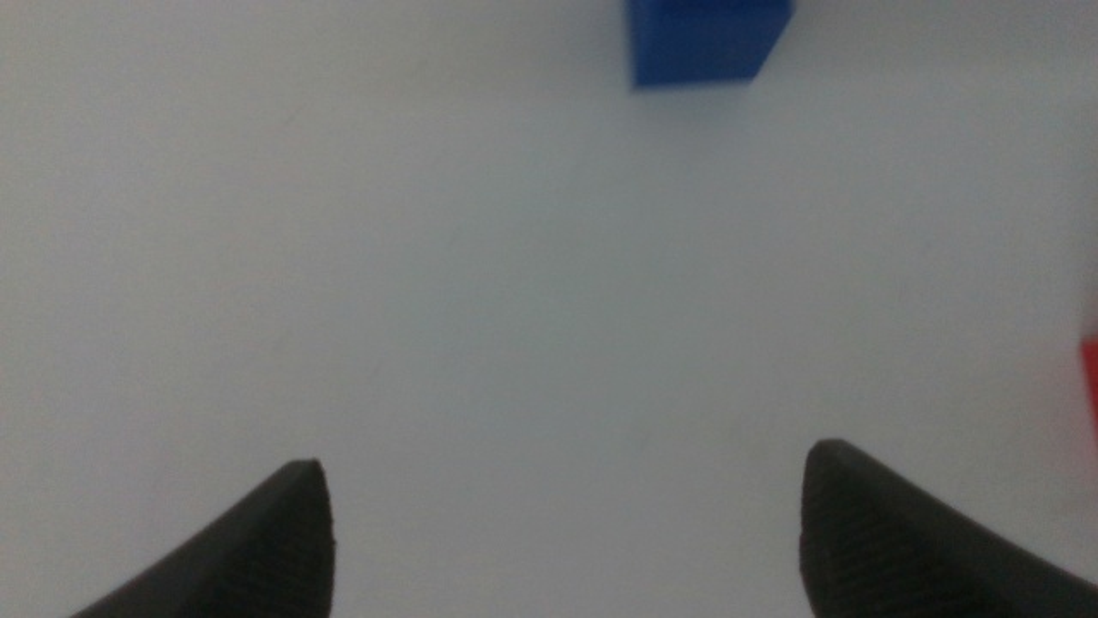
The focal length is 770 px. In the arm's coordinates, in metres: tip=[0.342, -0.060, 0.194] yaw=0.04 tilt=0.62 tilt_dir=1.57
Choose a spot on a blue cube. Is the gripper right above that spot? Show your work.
Blue cube: at (699, 40)
Going straight down, the gripper lands at: (558, 500)
Error right in the image: about 0.059 m
Error up in the image: about 0.165 m
Image right, in the arm's axes = (cos(yaw), sin(yaw)) = (cos(0.04), sin(0.04)) = (0.999, 0.040)
Image up, in the arm's axes = (-sin(yaw), cos(yaw)) = (-0.040, 0.999)
Move = error right * image right + error up * image up = 0.059 * (0.999, 0.040) + 0.165 * (-0.040, 0.999) = (0.052, 0.167) m
Goal = tip + move = (0.342, -0.060) + (0.052, 0.167) = (0.394, 0.107) m
Distance to move = sqrt(0.052^2 + 0.167^2) = 0.175 m
Lined up (within 0.02 m)? 0.175 >= 0.02, so no
